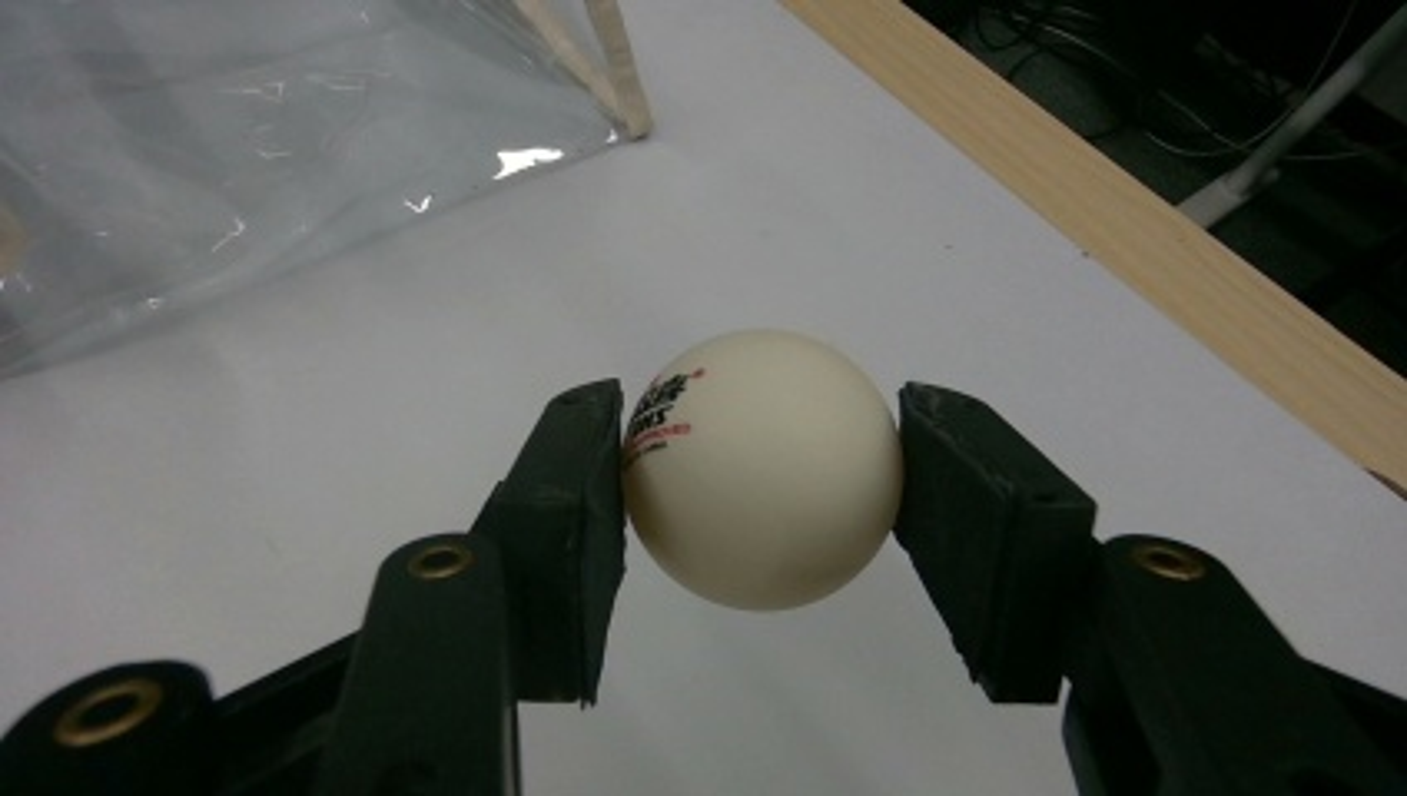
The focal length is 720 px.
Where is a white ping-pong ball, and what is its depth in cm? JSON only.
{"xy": [764, 456], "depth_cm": 8.0}
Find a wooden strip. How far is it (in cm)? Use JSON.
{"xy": [1335, 389], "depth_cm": 29.3}
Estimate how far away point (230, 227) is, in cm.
23.6
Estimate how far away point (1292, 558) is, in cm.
22.8
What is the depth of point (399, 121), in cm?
27.2
